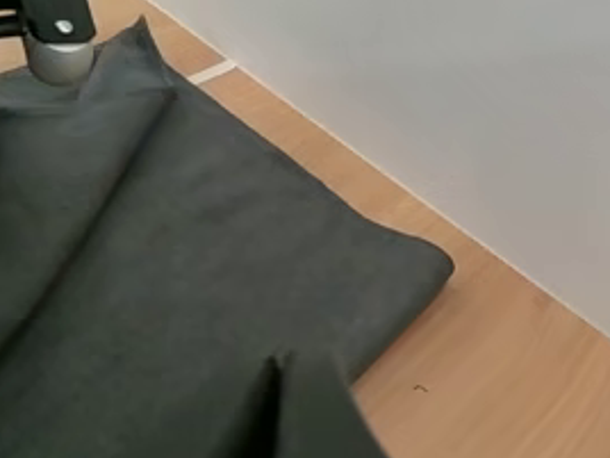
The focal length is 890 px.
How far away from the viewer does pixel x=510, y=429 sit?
0.555 m

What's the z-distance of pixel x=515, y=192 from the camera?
0.633 m

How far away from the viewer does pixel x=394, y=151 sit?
0.697 m

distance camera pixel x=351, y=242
0.638 m

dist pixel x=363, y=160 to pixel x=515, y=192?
0.139 m

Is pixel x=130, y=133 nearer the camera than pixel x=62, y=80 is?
No

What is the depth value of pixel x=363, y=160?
0.718 m

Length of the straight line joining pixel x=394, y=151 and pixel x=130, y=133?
0.203 m

